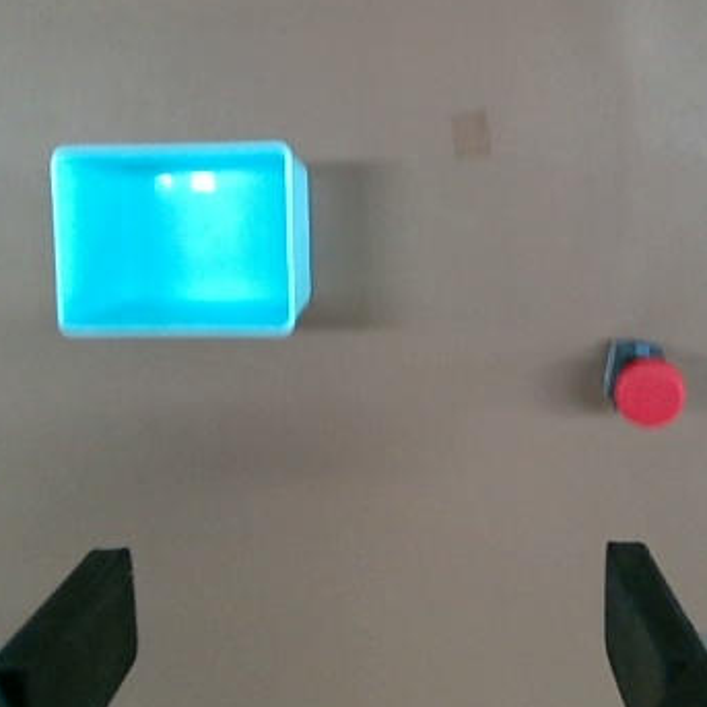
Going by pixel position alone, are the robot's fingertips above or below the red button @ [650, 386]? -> below
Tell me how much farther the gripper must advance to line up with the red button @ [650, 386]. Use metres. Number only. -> 0.277
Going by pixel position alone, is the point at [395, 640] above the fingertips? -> no
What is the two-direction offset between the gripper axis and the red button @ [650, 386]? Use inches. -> 5.3 to the right, then 1.2 down
